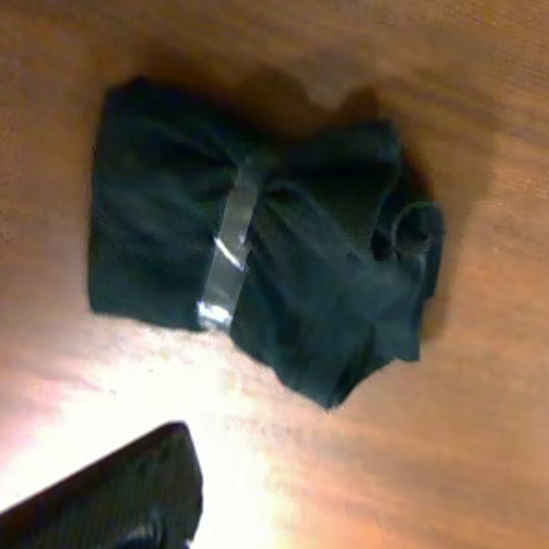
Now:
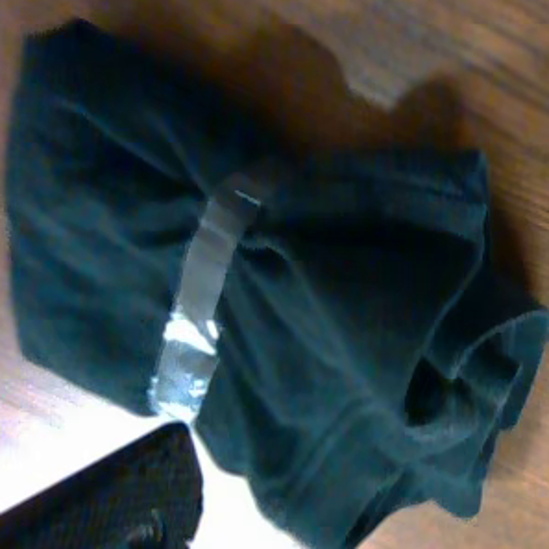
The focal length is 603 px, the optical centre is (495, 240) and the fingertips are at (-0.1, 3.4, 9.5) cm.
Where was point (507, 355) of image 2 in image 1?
[421, 231]
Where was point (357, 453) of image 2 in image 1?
[340, 318]
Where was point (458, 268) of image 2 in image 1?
[388, 176]
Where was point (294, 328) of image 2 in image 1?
[298, 232]
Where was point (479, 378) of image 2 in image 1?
[407, 244]
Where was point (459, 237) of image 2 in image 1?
[387, 162]
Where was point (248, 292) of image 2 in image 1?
[270, 215]
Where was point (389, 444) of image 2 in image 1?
[359, 306]
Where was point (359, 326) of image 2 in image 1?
[339, 212]
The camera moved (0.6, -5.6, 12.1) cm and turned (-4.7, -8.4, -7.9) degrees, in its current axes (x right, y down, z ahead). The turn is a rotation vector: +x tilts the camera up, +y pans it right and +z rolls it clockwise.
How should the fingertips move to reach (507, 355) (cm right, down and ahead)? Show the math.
Same point in image 1: (421, 231)
Lens distortion: small
Corrected for the turn = (421, 231) rotated by (4.7, 8.4, 7.9) degrees = (515, 178)
Disparity in y = 178 − 355 = -177 px
Pixels from centre = 178 − 240 = -62 px
Depth = (focal length × move down − pixels from centre × move ahead) / disparity = (603 × (-5.6) − (-62) × 12.1) / (-177) = (-3376.8 − (-750.2)) / (-177) = -2626.6 / (-177) = 14.8 cm
Right of the camera = (x − centre x) × depth / focal length = (507 − 495) × 14.8 / 603 = 0.3 cm
Down from the camera = (y − centre y) × depth / focal length = (355 − 240) × 14.8 / 603 = 2.8 cm
From the fingertips = (right, down, depth) − fingertips = (0.3, 2.8, 14.8) − (-0.1, 3.4, 9.5) = (0.4, -0.6, 5.3) cm
Between the fingers? no
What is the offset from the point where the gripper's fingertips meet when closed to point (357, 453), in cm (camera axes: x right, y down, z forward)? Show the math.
Same point in image 1: (340, 318)
Lens distortion: small
Corrected for the turn = (340, 318) rotated by (4.7, 8.4, 7.9) degrees = (426, 251)
Disparity in y = 251 − 453 = -202 px
Pixels from centre = 251 − 240 = 11 px
Depth = (focal length × move down − pixels from centre × move ahead) / disparity = (603 × (-5.6) − 11 × 12.1) / (-202) = (-3376.8 − 133.1) / (-202) = -3509.9 / (-202) = 17.4 cm
Right of the camera = (x − centre x) × depth / focal length = (357 − 495) × 17.4 / 603 = -4.0 cm
Down from the camera = (y − centre y) × depth / focal length = (453 − 240) × 17.4 / 603 = 6.1 cm
From the fingertips = (right, down, depth) − fingertips = (-4.0, 6.1, 17.4) − (-0.1, 3.4, 9.5) = (-3.9, 2.7, 7.9) cm
Between the fingers? no
